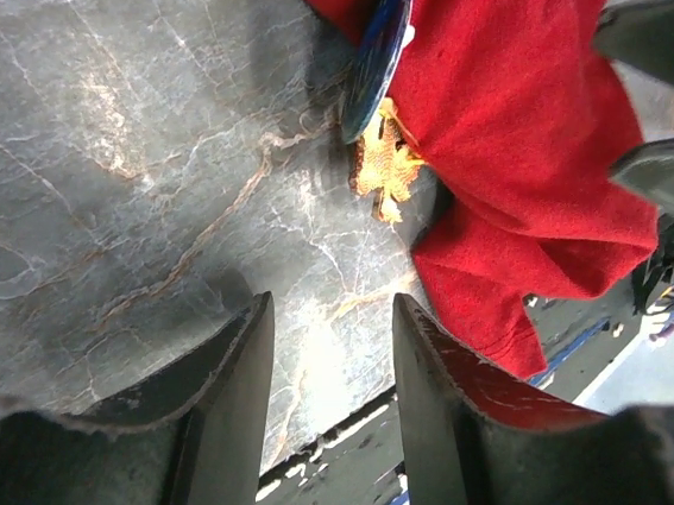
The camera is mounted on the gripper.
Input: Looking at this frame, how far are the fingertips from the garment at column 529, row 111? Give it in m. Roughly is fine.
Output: 0.08 metres
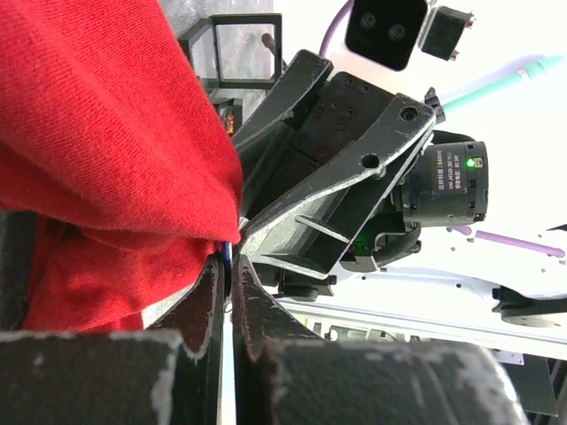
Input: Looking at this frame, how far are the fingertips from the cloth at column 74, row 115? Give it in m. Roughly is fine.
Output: 0.09 metres
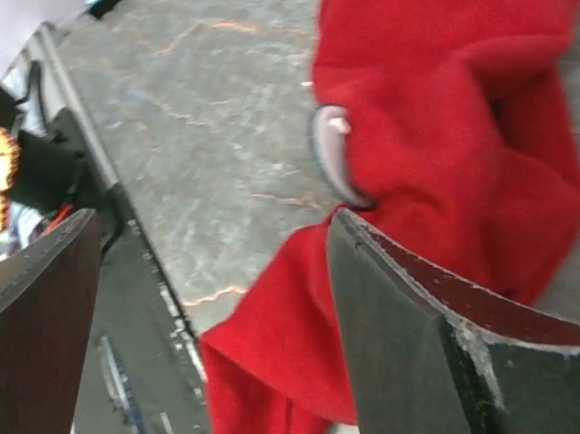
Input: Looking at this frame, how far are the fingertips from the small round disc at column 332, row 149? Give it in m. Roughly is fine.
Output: 0.07 metres
